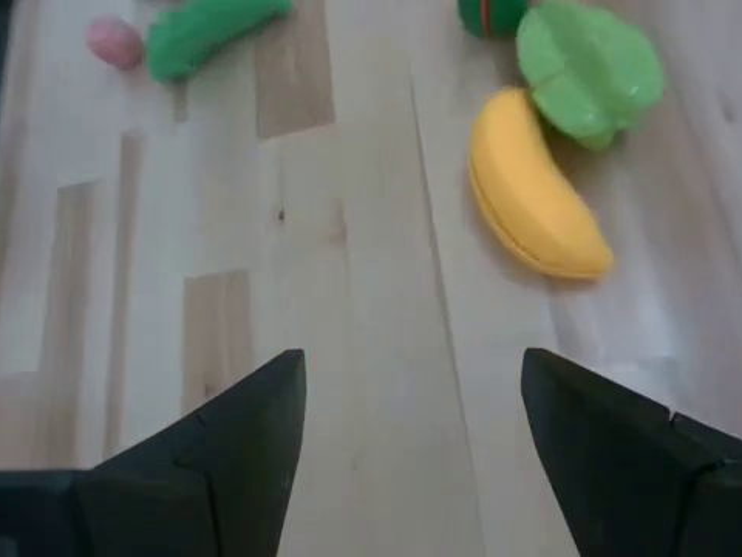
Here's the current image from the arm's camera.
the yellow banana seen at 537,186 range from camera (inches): 8.0
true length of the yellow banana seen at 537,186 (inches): 3.3
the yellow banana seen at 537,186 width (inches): 1.4
